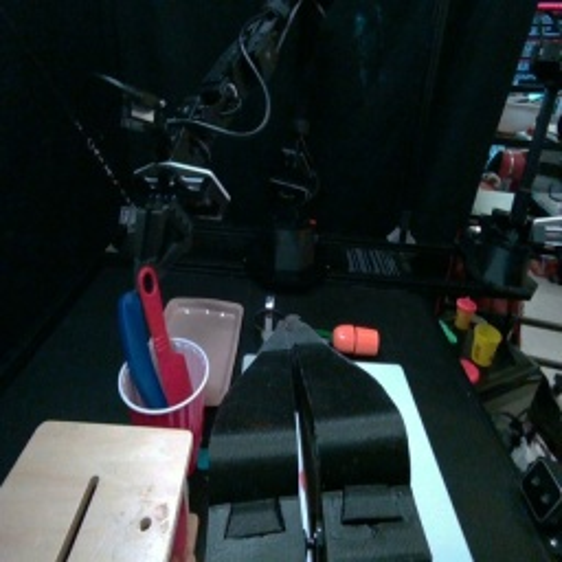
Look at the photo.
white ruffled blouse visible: no
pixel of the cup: column 167, row 424
